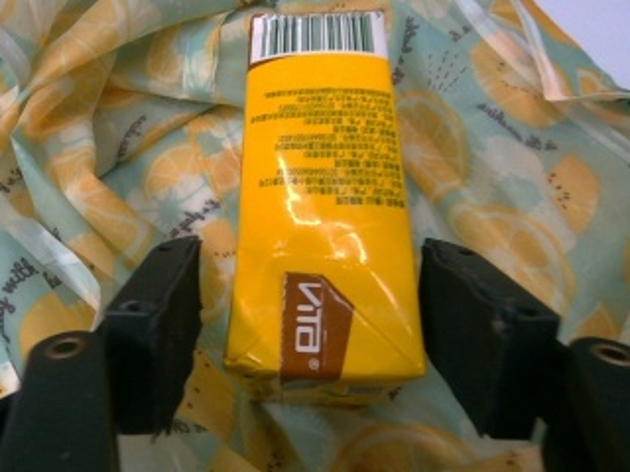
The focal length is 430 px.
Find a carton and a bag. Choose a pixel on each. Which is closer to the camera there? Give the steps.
Carton: at (323, 197), depth ≈ 9.8 cm
Bag: at (48, 168), depth ≈ 13.7 cm
Compare the depths: 9.8 < 13.7
Closer to the camera: carton
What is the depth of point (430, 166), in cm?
16.4
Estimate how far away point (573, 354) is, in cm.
6.2
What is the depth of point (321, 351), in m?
0.085
